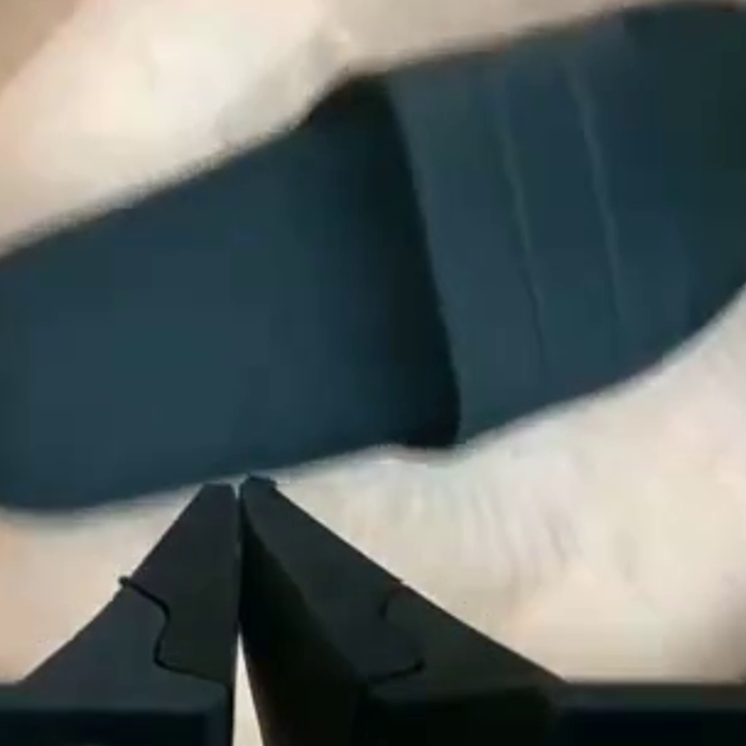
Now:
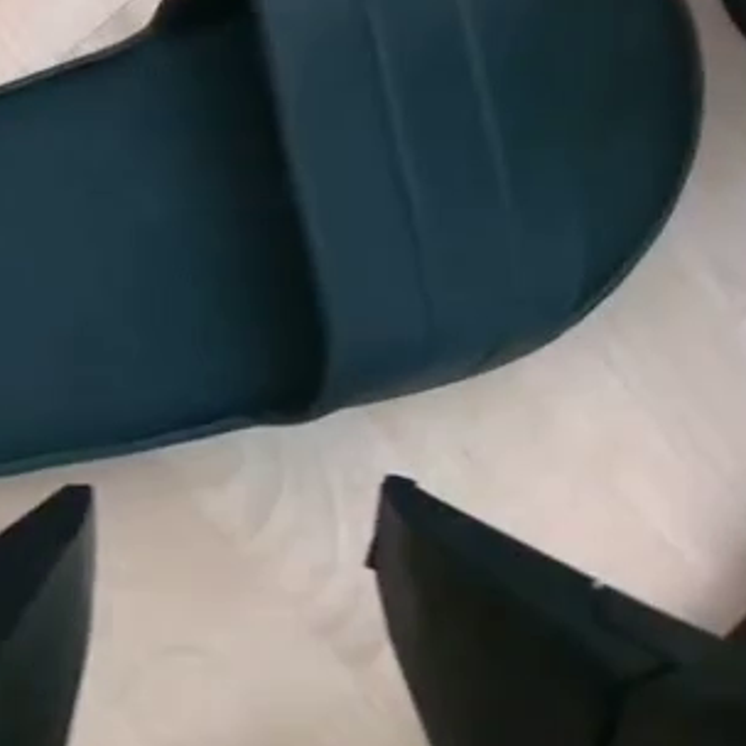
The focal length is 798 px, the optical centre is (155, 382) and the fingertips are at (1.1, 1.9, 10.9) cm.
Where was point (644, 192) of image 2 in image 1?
out of view
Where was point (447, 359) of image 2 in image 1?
[567, 396]
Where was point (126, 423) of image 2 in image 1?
[285, 447]
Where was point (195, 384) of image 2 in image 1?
[342, 414]
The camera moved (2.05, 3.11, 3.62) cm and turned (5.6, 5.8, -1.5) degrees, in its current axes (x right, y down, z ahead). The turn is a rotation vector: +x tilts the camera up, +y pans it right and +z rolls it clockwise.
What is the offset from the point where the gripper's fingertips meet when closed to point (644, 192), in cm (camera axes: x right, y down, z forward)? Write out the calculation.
Match in image 1: out of view, so can't triangulate
Depth ≈ 20.0 cm
Right of the camera = (x - centre x) · depth / focal length = (644 - 155) · 20.0 / 798 = 12.3 cm
Down from the camera = (y - centre y) · depth / focal length = (192 - 382) · 20.0 / 798 = -4.8 cm
From the fingertips = (right, down, depth) - fingertips = (12.3, -4.8, 20.0) - (1.1, 1.9, 10.9) = (11.2, -6.7, 9.1) cm
Would the fingertips close on that exact spot? no
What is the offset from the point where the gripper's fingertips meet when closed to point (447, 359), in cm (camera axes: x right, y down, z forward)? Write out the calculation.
Match in image 1: (567, 396)
Lens distortion: small
With the camera's turn undone = (567, 396) rotated by (-5.6, -5.8, 1.5) degrees = (470, 481)
Disparity in y = 481 - 359 = 122 px
Pixels from centre = 481 - 382 = 99 px
Depth = (focal length · move down - pixels from centre · move ahead) / disparity = (798 · 3.11 - 99 · 3.62) / 122 = (2481.78 - 358.38) / 122 = 2123.4 / 122 = 17.4 cm
Right of the camera = (x - centre x) · depth / focal length = (447 - 155) · 17.4 / 798 = 6.4 cm
Down from the camera = (y - centre y) · depth / focal length = (359 - 382) · 17.4 / 798 = -0.5 cm
From the fingertips = (right, down, depth) - fingertips = (6.4, -0.5, 17.4) - (1.1, 1.9, 10.9) = (5.3, -2.4, 6.5) cm
Would the fingertips close on that exact spot? no
